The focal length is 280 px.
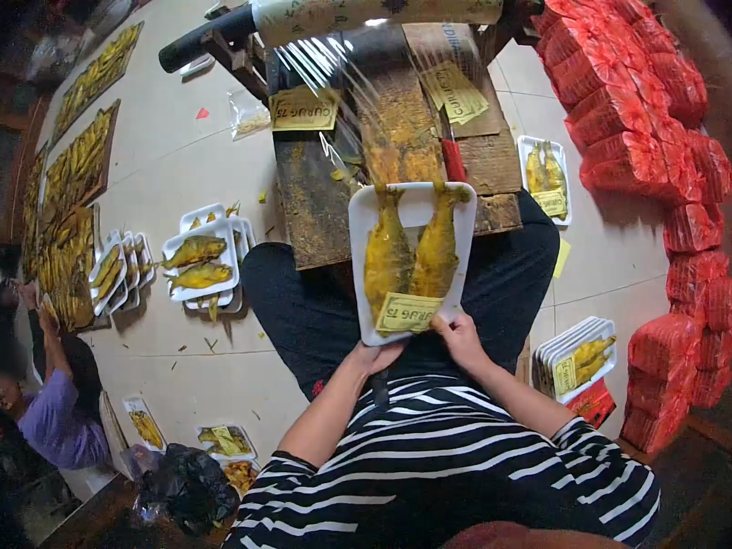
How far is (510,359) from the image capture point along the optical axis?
0.486m

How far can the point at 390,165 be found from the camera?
1.088 ft

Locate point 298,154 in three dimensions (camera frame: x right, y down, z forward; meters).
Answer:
(-0.101, -0.177, 0.383)

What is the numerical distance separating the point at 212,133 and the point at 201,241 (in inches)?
12.76

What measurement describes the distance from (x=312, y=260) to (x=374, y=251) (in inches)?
4.59

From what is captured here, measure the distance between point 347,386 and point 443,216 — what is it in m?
0.268

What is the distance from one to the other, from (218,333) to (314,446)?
42.7 cm

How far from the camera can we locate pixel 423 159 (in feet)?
1.081

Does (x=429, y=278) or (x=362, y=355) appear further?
(x=362, y=355)

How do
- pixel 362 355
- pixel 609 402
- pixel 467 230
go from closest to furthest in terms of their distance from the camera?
pixel 467 230
pixel 362 355
pixel 609 402

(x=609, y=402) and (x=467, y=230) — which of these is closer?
(x=467, y=230)

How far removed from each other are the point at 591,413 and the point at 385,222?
0.865m

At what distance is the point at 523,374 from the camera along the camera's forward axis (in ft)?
1.979

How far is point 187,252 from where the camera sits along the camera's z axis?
1.743 ft

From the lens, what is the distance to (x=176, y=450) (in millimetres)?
649

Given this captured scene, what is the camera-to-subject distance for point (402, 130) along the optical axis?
1.063 feet

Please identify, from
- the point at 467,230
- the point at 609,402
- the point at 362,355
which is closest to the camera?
the point at 467,230

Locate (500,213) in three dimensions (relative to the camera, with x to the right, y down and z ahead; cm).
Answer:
(20.1, -9.3, 38.1)

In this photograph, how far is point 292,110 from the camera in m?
0.352

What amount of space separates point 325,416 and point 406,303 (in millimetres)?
199

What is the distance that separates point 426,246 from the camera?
0.327 meters

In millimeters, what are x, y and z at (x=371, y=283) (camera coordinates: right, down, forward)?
(7, 10, 341)
